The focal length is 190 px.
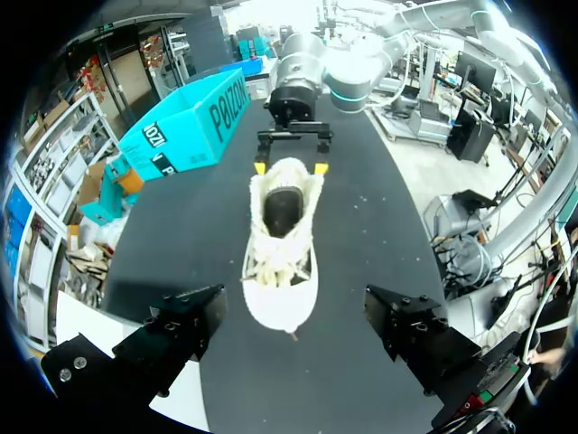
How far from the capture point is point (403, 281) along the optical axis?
9.36 inches

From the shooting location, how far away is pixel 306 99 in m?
0.251

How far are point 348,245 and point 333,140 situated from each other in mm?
275

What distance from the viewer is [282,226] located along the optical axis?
0.222 meters

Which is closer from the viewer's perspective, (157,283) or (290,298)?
(290,298)

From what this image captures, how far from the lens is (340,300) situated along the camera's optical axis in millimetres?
236

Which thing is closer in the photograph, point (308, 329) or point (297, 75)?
point (308, 329)

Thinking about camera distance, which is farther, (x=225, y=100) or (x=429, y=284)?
(x=225, y=100)

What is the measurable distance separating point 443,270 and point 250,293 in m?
1.047

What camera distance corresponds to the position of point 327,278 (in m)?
0.255

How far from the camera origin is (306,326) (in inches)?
8.73

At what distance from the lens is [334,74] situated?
0.313m

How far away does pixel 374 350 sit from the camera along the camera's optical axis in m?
0.193

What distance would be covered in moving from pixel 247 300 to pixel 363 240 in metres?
0.187

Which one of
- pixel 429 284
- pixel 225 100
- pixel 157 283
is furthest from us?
pixel 225 100

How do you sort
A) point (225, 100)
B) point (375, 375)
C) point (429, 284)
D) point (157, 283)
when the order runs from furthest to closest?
point (225, 100)
point (157, 283)
point (429, 284)
point (375, 375)

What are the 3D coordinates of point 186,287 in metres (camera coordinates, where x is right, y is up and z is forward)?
(-0.176, -0.105, 0.263)

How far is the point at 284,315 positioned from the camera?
0.644 feet

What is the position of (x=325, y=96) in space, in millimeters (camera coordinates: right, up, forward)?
(117, 476, 604)

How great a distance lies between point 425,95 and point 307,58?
2013 millimetres

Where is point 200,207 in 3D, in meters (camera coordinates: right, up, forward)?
(-0.187, 0.029, 0.349)

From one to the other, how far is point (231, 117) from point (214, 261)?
412 mm

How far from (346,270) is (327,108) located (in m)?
0.522
